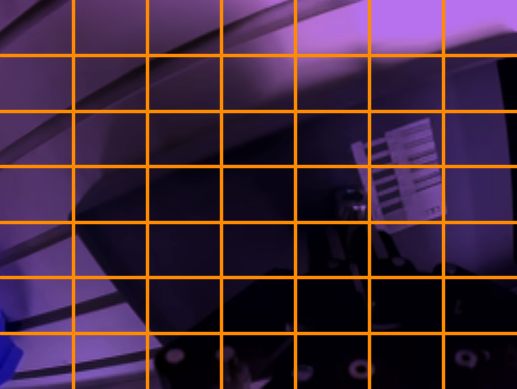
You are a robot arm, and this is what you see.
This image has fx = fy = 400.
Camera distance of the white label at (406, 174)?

The white label at (406, 174) sits about 16.5 centimeters away.

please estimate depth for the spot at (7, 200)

Maybe 18.4 centimeters.

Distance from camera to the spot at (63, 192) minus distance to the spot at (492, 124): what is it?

Close to 2.9 centimeters.

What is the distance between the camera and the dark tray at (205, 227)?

Its depth is about 17.9 centimeters.

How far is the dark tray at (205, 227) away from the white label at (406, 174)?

Approximately 9.3 centimeters.

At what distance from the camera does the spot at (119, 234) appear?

Somewhere near 17.7 centimeters.

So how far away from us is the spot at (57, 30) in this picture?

About 14.4 centimeters from the camera.

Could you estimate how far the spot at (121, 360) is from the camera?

About 24.6 centimeters.

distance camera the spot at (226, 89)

I'd estimate 15.7 centimeters.

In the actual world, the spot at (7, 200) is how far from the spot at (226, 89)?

Roughly 13.4 centimeters.

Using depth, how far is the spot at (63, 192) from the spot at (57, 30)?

Looks like 7.9 centimeters.

